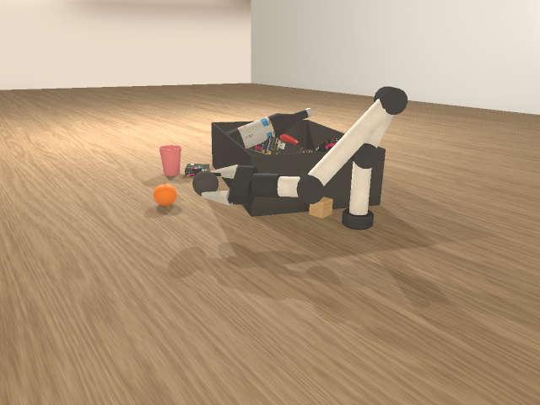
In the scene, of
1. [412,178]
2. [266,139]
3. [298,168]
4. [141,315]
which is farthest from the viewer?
[412,178]

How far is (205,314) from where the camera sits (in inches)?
29.70

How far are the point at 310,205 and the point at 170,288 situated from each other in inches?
20.13

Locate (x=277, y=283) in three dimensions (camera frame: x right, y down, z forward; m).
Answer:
(0.014, 0.158, 0.861)

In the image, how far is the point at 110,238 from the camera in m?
1.053

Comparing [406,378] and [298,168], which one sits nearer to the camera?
[406,378]

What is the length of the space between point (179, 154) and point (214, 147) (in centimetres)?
14.8

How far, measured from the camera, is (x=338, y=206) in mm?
1280

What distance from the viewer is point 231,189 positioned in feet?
3.401

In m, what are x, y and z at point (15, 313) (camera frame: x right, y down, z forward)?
(-0.431, 0.188, 0.747)

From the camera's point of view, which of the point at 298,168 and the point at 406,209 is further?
the point at 406,209

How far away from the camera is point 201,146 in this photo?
82.63 inches

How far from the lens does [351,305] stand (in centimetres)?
79.0

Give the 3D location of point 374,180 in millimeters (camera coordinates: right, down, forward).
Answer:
(305, -63, 1289)

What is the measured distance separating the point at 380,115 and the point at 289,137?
0.742 m

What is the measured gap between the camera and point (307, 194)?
3.283 ft

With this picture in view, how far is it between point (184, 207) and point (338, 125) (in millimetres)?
1746

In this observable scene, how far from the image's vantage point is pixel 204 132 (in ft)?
8.129

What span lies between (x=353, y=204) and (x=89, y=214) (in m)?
0.711

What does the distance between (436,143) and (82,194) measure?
171.5 centimetres

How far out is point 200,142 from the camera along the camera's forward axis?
86.49 inches

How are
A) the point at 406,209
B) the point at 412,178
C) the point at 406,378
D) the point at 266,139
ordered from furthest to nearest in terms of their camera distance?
the point at 412,178 → the point at 266,139 → the point at 406,209 → the point at 406,378
